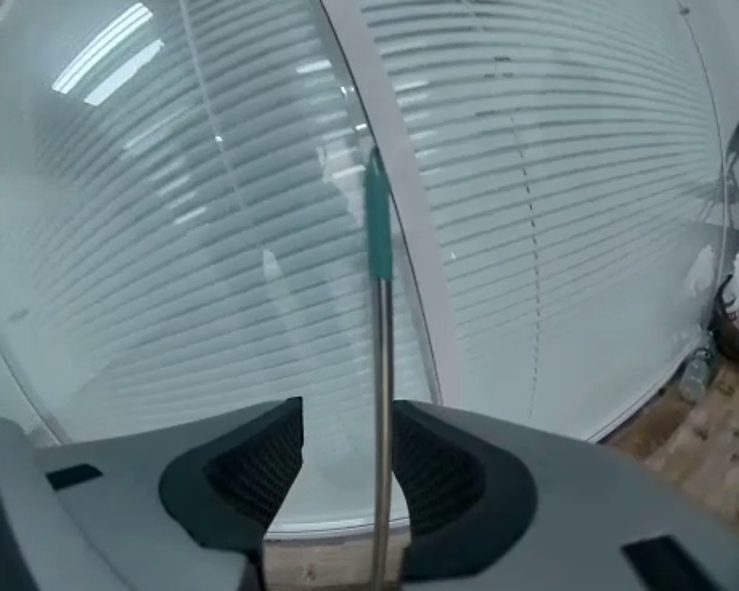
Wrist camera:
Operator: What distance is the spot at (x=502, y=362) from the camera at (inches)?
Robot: I'd estimate 12.0 in.
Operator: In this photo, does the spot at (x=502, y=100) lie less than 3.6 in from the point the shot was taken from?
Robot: Nope
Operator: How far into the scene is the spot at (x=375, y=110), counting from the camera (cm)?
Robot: Maybe 18.2 cm.
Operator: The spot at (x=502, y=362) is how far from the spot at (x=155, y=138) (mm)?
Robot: Estimated: 491 mm.
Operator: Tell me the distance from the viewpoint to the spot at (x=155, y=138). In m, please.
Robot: Roughly 0.166 m.
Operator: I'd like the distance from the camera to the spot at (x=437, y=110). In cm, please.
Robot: Roughly 19.7 cm from the viewpoint.
